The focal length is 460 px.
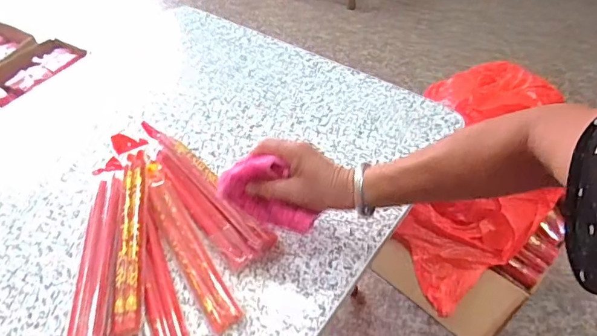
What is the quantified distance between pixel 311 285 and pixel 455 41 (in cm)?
155.9

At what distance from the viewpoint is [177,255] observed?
1.930 ft

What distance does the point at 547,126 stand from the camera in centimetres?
40.7

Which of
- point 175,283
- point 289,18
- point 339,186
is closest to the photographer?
point 339,186

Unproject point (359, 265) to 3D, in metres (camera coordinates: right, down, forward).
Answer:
(0.078, 0.124, 0.586)

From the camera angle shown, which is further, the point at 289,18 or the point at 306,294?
the point at 289,18

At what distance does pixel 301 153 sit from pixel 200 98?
35.7 cm

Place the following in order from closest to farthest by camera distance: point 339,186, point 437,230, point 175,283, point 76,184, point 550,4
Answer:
1. point 339,186
2. point 175,283
3. point 76,184
4. point 437,230
5. point 550,4

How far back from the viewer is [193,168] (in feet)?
2.207

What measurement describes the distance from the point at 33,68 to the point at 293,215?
1.421m

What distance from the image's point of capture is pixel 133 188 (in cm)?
63.2

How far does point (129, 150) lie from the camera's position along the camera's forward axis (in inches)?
26.06

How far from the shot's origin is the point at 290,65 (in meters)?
0.866

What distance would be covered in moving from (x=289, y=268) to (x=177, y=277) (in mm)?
141

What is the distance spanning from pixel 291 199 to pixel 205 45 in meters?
0.506

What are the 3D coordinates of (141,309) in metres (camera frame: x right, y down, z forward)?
(-0.183, 0.165, 0.539)

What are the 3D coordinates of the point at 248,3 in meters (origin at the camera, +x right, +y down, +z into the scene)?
(-0.226, -0.734, 2.070)

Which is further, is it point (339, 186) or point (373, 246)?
point (373, 246)

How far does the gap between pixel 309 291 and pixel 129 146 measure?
1.072 ft

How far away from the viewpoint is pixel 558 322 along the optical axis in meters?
1.165

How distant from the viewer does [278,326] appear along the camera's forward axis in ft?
1.770

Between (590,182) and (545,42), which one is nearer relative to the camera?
(590,182)

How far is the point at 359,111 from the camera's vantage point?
30.62 inches
